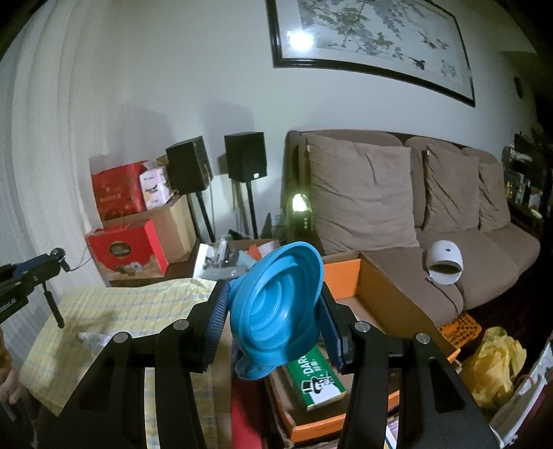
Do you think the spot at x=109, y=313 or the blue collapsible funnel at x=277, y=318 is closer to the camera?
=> The blue collapsible funnel at x=277, y=318
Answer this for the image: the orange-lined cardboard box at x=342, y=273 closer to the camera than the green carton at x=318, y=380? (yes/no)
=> No
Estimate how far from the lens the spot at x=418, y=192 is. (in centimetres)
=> 93.0 centimetres
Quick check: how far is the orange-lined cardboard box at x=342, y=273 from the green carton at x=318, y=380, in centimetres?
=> 25.4 centimetres
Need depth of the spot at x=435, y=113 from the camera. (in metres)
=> 0.980 metres
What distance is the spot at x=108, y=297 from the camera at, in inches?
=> 17.0 inches
